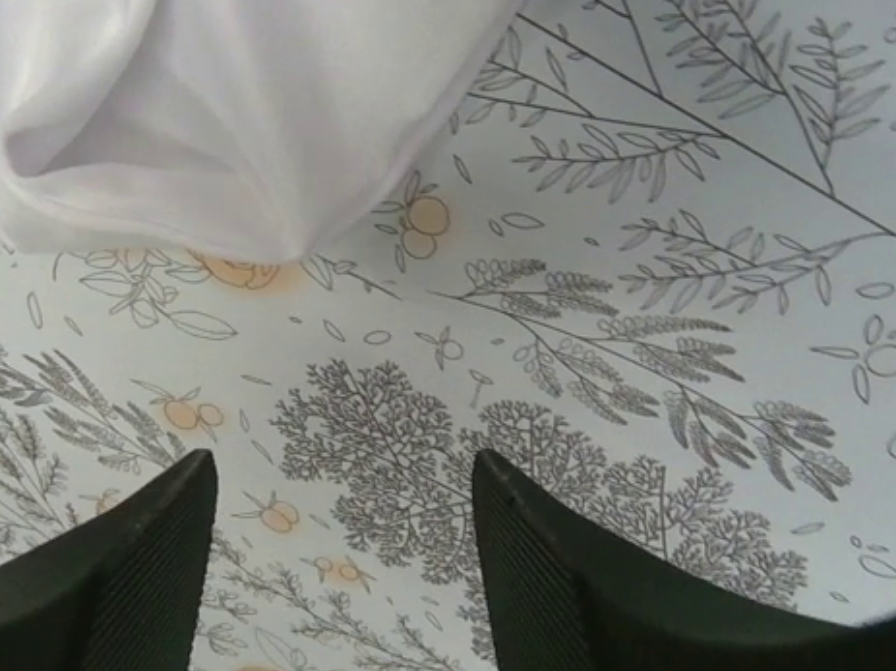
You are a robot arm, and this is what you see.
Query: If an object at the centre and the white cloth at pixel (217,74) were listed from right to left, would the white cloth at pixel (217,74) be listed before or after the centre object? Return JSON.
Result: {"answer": "after"}
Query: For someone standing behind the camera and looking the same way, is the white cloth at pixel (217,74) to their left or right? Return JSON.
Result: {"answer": "left"}
